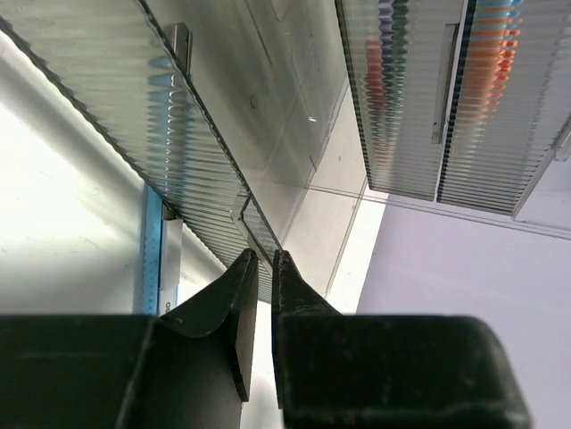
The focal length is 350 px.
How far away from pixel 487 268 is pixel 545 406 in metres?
0.244

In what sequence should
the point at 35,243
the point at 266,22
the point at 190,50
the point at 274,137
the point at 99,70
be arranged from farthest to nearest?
1. the point at 274,137
2. the point at 266,22
3. the point at 190,50
4. the point at 35,243
5. the point at 99,70

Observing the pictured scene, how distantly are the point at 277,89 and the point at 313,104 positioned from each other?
0.068m

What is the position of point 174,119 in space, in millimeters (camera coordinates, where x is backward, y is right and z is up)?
(-103, -31, 29)

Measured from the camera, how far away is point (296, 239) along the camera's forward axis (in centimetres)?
32.3

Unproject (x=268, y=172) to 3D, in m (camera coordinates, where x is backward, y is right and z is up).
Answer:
(-0.248, -0.007, 0.032)

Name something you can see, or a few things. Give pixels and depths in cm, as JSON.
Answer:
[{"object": "pulled-out drawer", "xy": [169, 134], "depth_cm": 11.0}]

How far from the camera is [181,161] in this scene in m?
0.122

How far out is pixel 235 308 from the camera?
0.275ft

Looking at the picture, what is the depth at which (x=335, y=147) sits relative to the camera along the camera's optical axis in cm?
37.0

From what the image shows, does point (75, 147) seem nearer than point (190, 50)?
Yes

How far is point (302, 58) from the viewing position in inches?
9.97

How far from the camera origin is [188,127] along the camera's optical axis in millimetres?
105

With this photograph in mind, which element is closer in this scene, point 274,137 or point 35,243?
point 35,243

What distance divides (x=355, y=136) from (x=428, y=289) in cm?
43.0

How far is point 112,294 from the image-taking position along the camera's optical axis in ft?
0.480

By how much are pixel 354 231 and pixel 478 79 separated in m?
0.387

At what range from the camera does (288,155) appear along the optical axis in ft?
0.891
